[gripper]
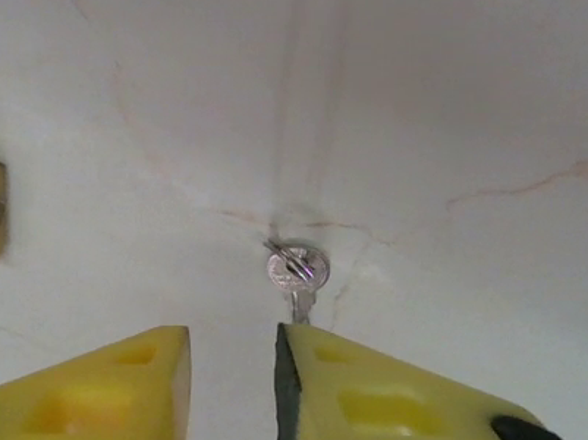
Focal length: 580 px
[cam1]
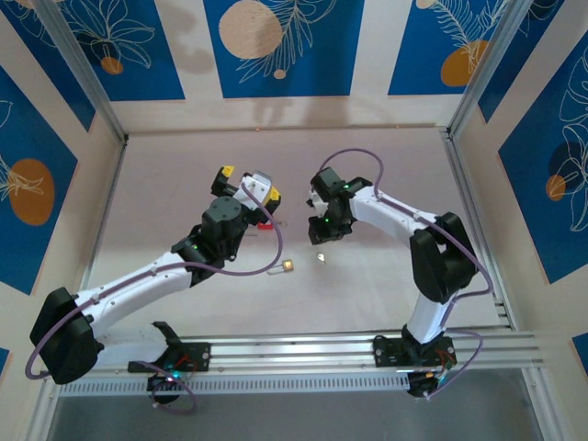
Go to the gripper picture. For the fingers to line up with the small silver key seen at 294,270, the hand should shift 0.015 m right.
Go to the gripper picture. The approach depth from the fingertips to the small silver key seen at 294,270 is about 0.050 m.
